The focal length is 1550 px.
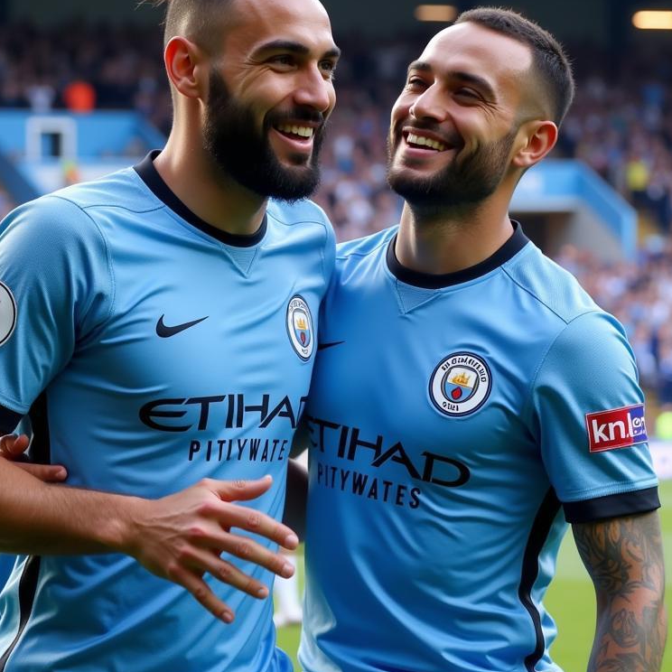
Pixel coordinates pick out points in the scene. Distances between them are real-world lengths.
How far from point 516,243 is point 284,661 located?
120cm

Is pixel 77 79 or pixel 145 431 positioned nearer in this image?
pixel 145 431

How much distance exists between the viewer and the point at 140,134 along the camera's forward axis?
30999 millimetres

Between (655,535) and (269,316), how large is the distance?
1.04 meters

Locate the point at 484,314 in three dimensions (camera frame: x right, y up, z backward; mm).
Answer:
(363, 52, -3813)

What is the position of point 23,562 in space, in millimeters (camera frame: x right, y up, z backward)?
(-705, -511, -3518)

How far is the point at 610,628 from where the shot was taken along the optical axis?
366 centimetres

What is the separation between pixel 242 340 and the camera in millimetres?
3565

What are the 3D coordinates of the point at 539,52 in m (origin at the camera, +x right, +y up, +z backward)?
(0.53, 0.74, -4.05)

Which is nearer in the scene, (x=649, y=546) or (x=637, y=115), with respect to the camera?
(x=649, y=546)

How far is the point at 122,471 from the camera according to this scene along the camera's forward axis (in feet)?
11.2

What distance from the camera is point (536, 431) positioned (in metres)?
3.73

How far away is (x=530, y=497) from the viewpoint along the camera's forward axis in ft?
12.5

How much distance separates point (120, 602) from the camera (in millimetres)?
3394

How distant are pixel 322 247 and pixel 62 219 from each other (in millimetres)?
908

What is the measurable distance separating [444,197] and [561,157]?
33.0m

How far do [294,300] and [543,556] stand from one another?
884mm

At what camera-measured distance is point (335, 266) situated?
4.17 meters

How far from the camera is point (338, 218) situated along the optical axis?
29981 millimetres

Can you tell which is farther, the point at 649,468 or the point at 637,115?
the point at 637,115

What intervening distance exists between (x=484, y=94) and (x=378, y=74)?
32361mm
